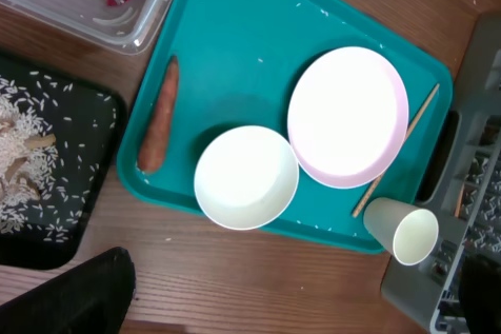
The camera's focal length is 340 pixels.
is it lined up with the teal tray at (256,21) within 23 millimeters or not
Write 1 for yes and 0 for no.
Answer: 0
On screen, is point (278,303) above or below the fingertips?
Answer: below
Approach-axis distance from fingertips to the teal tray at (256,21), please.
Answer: 35.2 centimeters
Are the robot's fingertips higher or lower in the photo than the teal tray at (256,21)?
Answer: lower
